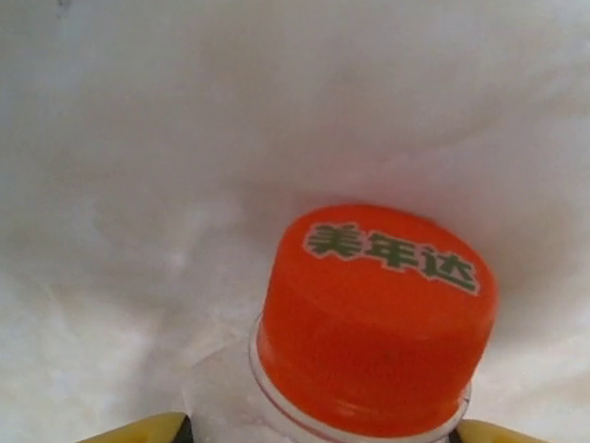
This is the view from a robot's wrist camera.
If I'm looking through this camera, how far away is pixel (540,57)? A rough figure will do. 6cm
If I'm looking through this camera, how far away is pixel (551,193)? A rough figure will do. 8cm
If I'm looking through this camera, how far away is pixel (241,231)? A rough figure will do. 9cm
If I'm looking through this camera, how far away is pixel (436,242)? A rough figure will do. 8cm
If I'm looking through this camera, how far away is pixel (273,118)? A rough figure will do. 8cm
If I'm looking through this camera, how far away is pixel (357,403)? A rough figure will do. 7cm
